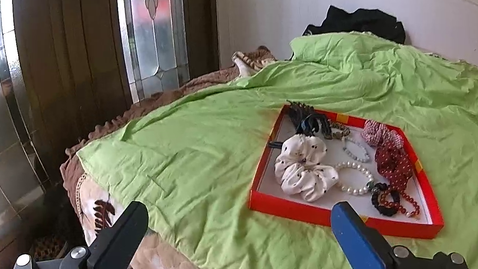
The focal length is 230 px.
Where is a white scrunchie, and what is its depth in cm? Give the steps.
Location: (300, 172)
Edge pixels: (290, 137), (317, 199)
Size in the image = √((317 − 290)² + (199 − 137)²) = 68 px
Actual size ≈ 8.4 cm
Distance = focal length × actual size ÷ size in the image = 230 × 8.4 ÷ 68 = 28.4 cm
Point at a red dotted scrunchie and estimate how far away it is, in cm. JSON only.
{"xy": [395, 168], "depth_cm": 28.6}
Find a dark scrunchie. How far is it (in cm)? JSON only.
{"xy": [387, 211], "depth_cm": 23.7}
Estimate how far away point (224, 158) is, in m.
0.341
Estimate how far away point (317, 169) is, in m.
0.293
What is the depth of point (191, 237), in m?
0.238
